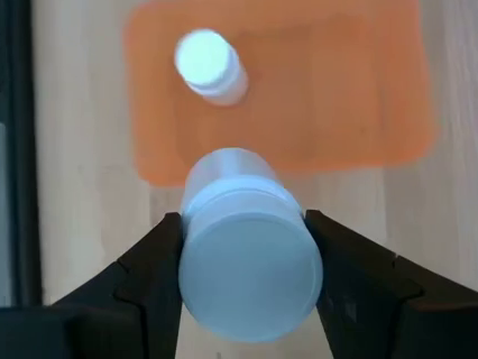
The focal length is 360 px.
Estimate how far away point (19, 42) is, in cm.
32.1
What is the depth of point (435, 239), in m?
0.251
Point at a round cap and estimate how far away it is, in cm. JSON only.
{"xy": [251, 265], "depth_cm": 7.6}
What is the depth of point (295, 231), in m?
0.077
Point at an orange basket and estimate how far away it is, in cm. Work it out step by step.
Position in the image: (319, 24)
Opposite edges: (129, 93), (423, 54)
Size in pixels = sqrt((423 - 129)^2 + (93 - 54)^2) = 297 px
Actual size ≈ 22.3 cm
Distance from the camera = focal length * actual size / size in pixels = 360 * 22.3 / 297 = 27.0 cm
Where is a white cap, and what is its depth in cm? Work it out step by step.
Position in the image: (211, 72)
Opposite edges: (191, 88), (231, 48)
Size in pixels = sqrt((231 - 191)^2 + (88 - 48)^2) = 57 px
Actual size ≈ 3.6 cm
Distance from the camera = focal length * actual size / size in pixels = 360 * 3.6 / 57 = 22.7 cm
